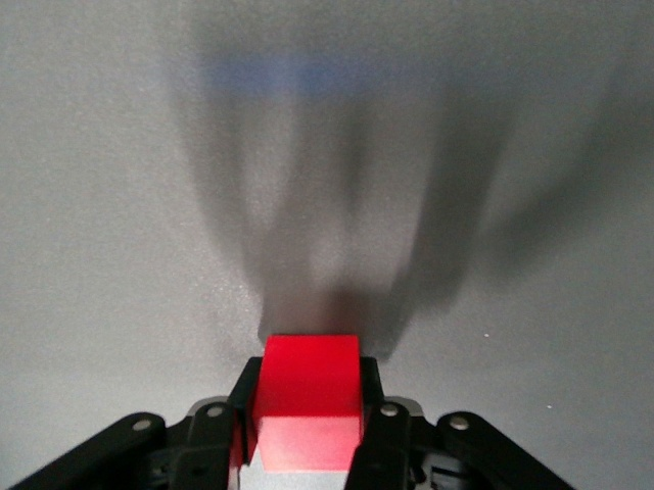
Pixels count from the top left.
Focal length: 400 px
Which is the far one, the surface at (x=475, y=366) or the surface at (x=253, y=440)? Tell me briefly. The surface at (x=475, y=366).
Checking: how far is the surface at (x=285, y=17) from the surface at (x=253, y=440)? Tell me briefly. 12.8 centimeters
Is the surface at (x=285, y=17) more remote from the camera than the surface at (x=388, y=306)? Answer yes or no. no
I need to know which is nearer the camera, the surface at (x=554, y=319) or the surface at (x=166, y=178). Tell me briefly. The surface at (x=166, y=178) is nearer the lens.
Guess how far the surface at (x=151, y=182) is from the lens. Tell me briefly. Depth: 12.2 centimeters.
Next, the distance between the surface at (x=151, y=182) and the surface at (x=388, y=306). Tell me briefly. 9.0 centimeters or so.
